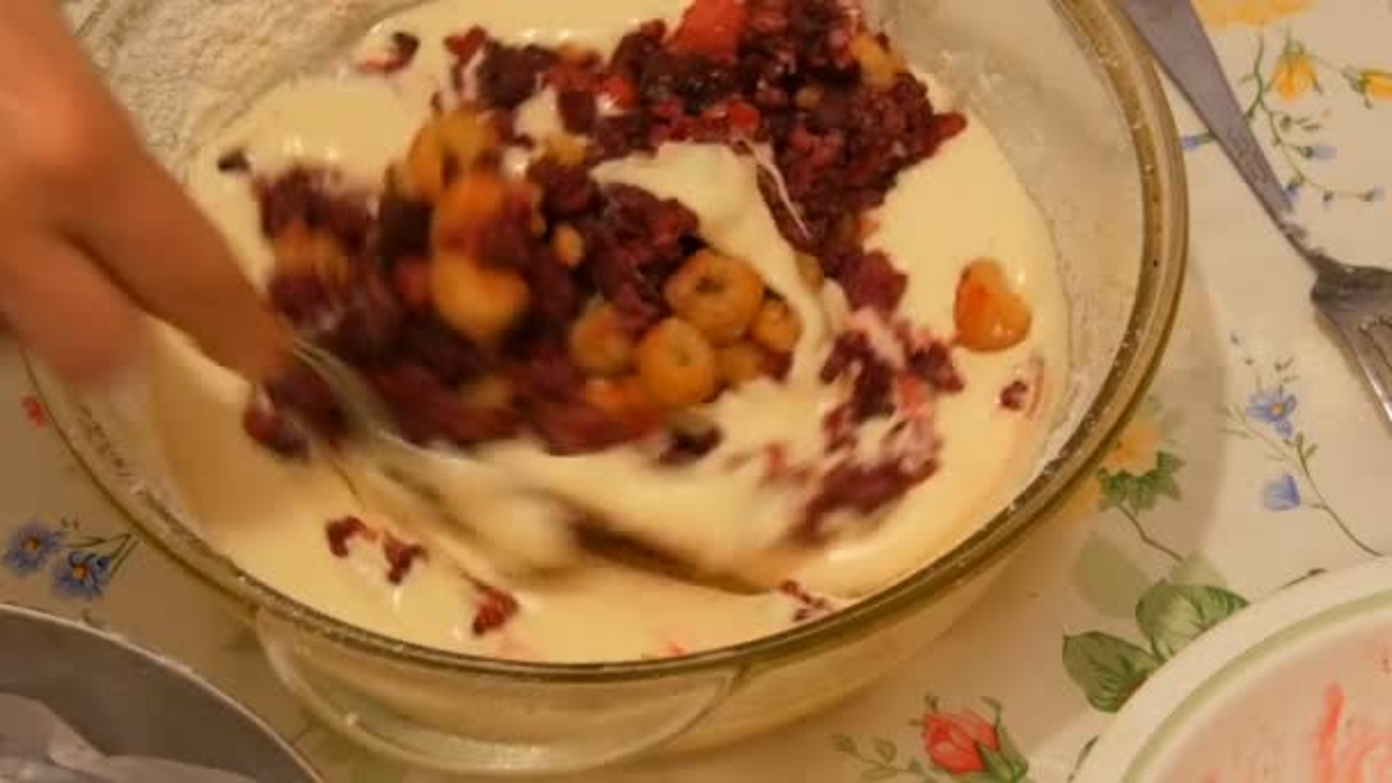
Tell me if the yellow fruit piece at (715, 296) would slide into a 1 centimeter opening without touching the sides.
no
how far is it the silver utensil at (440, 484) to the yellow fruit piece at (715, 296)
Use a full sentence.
The yellow fruit piece at (715, 296) lies at a distance from the silver utensil at (440, 484) of about 7.2 centimeters.
